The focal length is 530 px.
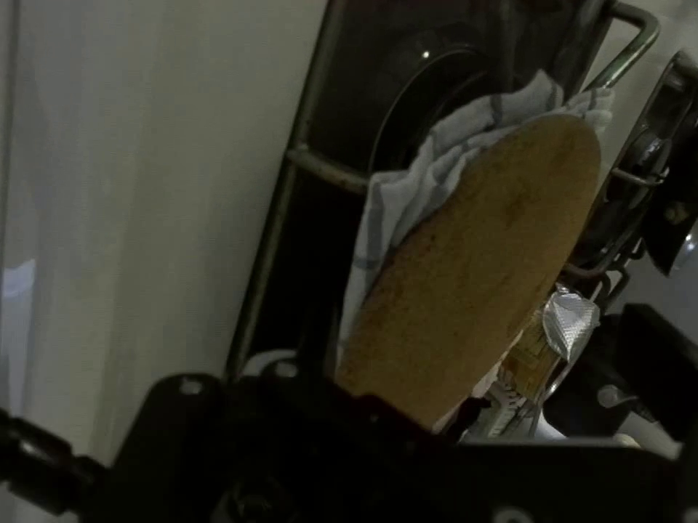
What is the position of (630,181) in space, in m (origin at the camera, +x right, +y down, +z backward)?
(0.254, -0.073, -0.471)

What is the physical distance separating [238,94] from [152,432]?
0.324ft

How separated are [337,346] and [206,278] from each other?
0.051m

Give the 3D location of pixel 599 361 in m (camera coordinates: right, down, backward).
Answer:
(0.275, 0.110, -0.572)

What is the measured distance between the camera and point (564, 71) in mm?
300

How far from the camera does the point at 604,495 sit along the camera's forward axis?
0.268 feet

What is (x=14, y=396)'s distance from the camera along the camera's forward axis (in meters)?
0.158

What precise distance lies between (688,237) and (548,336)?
18.3cm

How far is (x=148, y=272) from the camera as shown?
6.51 inches

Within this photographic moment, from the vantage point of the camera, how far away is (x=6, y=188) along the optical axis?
128mm

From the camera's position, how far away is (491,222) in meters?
0.200

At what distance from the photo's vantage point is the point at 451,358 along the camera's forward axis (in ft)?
0.843

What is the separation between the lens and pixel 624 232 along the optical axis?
1.700 feet

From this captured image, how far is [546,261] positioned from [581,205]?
3.3 cm

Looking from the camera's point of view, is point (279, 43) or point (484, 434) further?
point (484, 434)

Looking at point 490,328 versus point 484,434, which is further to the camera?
point 484,434

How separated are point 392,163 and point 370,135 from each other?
2.3cm

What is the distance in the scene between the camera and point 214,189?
0.167 metres

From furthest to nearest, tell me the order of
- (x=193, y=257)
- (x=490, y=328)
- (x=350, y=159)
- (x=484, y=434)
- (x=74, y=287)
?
(x=484, y=434)
(x=490, y=328)
(x=350, y=159)
(x=193, y=257)
(x=74, y=287)

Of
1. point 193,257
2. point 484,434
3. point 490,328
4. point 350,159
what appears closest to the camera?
point 193,257

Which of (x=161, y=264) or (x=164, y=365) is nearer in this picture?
(x=161, y=264)

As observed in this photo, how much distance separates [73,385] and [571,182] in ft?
0.698

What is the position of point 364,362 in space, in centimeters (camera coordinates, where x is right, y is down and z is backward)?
(0.6, 3.6, -18.9)
